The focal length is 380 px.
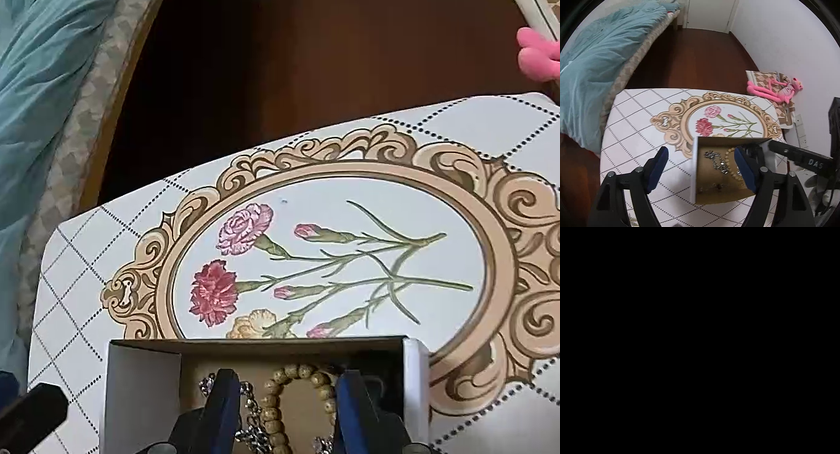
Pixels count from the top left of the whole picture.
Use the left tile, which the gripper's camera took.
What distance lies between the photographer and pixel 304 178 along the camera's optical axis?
273 millimetres

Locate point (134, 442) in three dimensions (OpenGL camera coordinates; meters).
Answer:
(-0.095, -0.134, -0.200)

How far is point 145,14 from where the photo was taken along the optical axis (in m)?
0.719

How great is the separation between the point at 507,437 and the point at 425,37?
37.70 inches

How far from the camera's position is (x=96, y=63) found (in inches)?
23.34

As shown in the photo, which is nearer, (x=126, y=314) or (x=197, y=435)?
(x=197, y=435)

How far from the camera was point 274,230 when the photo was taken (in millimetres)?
267

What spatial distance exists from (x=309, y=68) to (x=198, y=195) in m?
0.783

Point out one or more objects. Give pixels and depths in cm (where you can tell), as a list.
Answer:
- wooden bead bracelet (285, 420)
- patterned counter (537, 420): 14.7 cm

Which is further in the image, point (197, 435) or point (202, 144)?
point (202, 144)

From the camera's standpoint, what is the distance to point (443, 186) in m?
0.223

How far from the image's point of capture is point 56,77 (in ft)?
1.634

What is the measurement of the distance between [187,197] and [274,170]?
3.29 inches

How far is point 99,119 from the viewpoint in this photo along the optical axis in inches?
22.37

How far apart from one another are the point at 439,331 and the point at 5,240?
0.481 metres

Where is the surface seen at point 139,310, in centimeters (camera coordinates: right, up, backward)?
(-11.9, -6.8, -30.1)

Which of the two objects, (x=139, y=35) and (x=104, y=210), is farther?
(x=139, y=35)

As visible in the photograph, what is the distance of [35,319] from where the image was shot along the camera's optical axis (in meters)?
0.381
